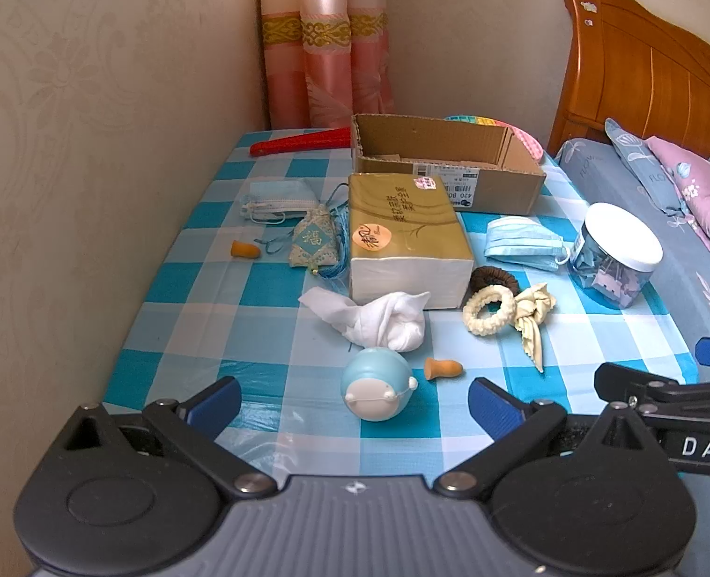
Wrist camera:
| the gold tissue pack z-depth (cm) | 27.1 |
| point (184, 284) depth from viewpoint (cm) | 32.1 |
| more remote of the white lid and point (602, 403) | white lid |
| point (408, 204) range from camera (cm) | 30.1 |
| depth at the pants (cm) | Not visible. |
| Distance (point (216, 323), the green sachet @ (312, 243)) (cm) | 11.8 |
